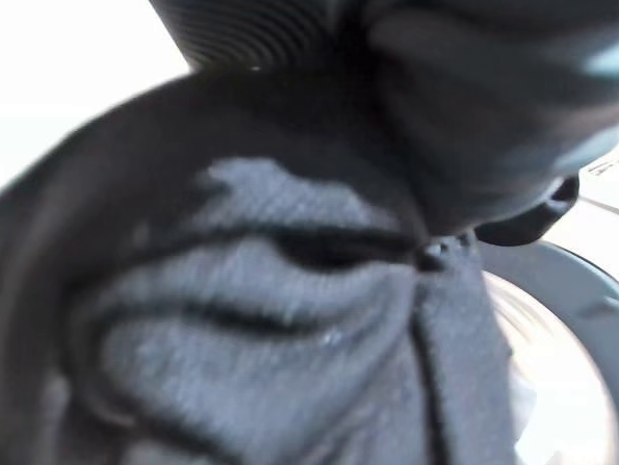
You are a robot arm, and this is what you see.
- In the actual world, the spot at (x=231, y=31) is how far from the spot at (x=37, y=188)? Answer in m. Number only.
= 0.048
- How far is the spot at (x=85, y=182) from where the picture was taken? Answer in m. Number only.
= 0.062
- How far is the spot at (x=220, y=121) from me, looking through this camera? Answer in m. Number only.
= 0.067
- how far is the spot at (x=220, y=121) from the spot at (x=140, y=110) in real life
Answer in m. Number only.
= 0.015
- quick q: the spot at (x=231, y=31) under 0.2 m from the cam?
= yes
